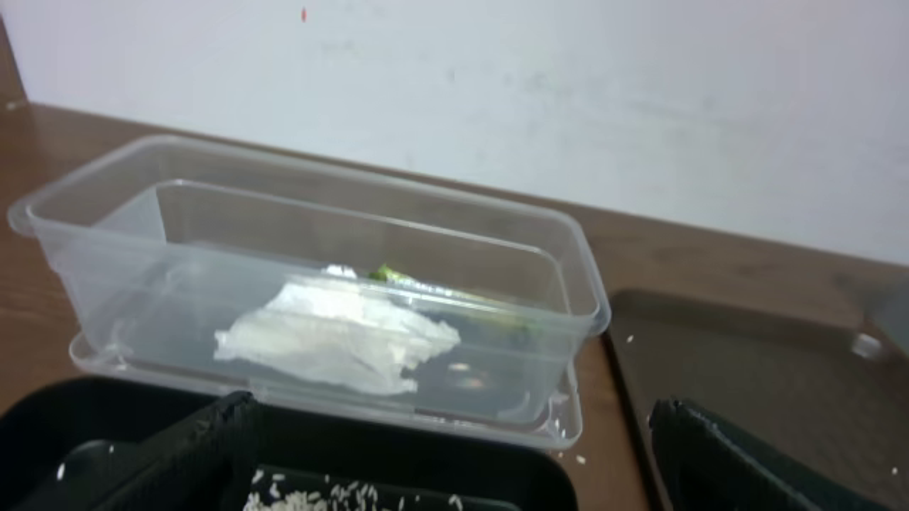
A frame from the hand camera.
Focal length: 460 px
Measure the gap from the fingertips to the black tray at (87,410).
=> 9.5 in.
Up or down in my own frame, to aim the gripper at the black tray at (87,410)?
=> Down.
